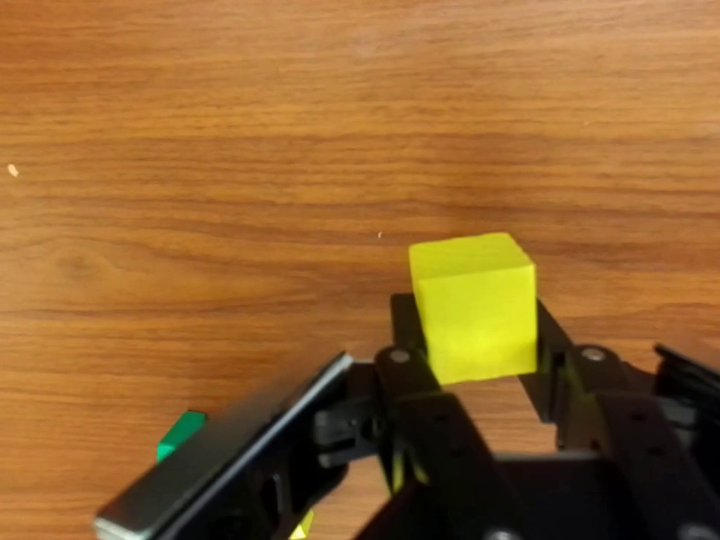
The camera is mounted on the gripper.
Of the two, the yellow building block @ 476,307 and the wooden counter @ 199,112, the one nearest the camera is the yellow building block.
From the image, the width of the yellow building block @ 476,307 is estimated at 0.031 meters.
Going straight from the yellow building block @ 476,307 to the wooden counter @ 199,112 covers 0.157 meters.
